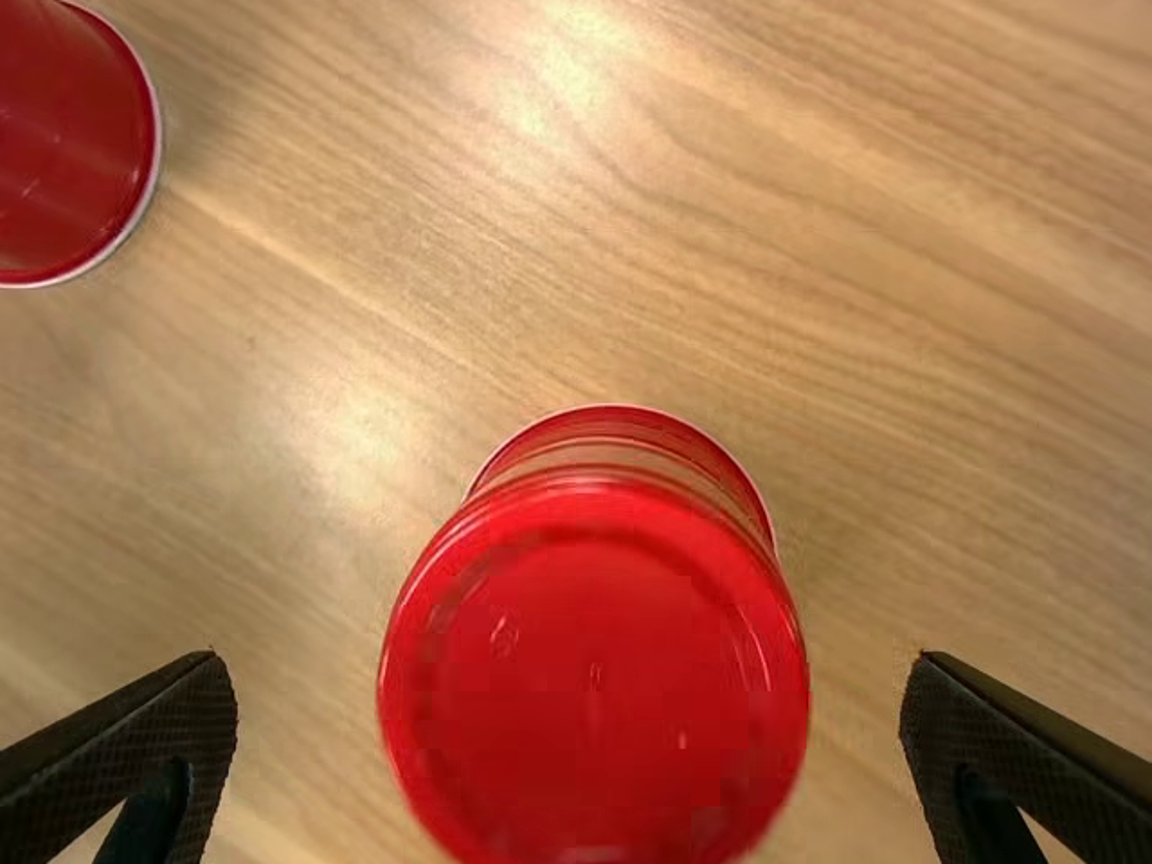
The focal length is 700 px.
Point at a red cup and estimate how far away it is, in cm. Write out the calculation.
Location: (594, 684)
Edges: (387, 635), (800, 635)
Apparent size = 800 - 387 = 413 px
Physical size: about 5.8 cm
Depth = focal length * physical size / apparent size = 700 * 5.8 / 413 = 9.8 cm
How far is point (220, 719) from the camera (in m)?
0.093
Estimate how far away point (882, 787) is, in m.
0.201
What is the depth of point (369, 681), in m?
0.216
